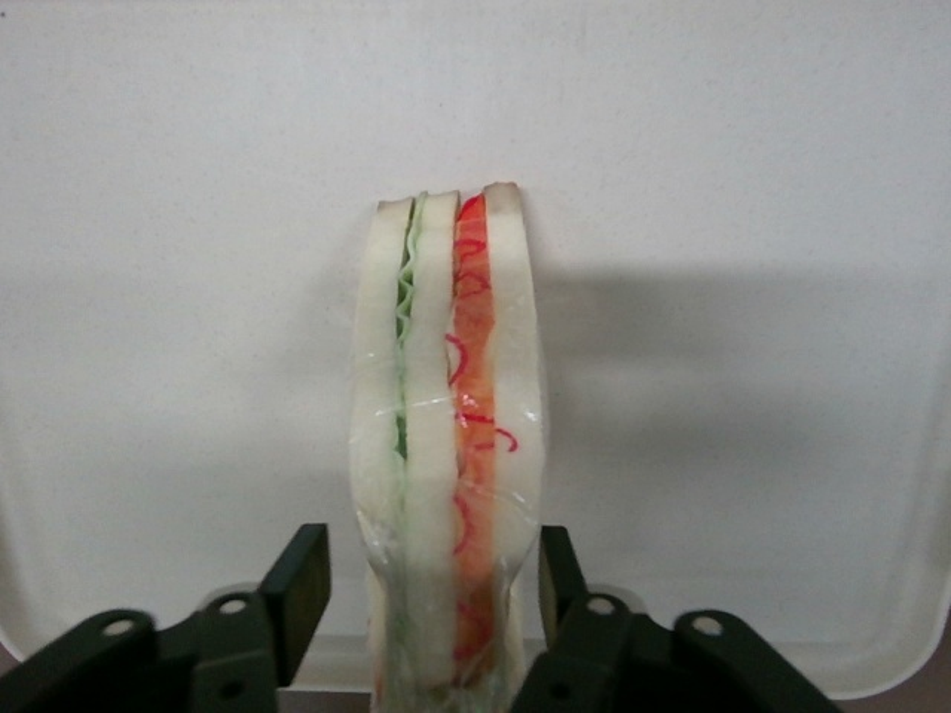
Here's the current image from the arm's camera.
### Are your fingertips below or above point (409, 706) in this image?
above

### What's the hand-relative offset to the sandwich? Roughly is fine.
5 mm right, 42 mm up, 24 mm back

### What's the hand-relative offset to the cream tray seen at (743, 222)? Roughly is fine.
98 mm right, 93 mm up, 38 mm forward

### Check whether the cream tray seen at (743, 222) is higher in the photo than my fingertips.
yes

